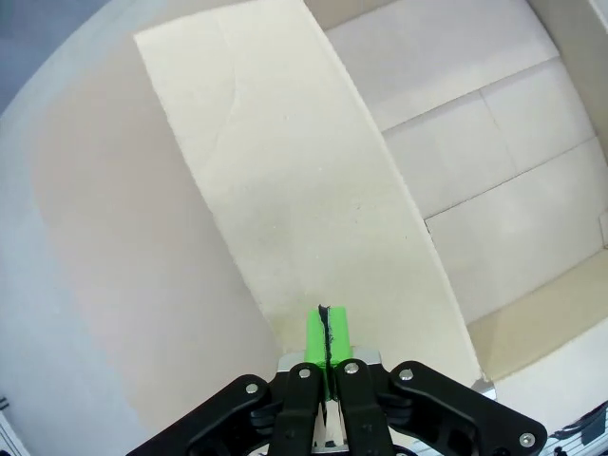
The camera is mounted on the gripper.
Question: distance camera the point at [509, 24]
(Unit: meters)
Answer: Around 0.275 meters.

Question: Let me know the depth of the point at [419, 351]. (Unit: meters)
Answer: Around 0.233 meters.

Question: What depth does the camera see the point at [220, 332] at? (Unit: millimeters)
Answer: Around 389 millimeters.

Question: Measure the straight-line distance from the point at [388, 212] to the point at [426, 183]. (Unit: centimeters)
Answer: Around 11.9 centimeters.

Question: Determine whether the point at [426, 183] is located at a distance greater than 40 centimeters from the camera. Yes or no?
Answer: No.

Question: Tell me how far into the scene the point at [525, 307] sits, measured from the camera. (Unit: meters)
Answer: Around 0.294 meters.

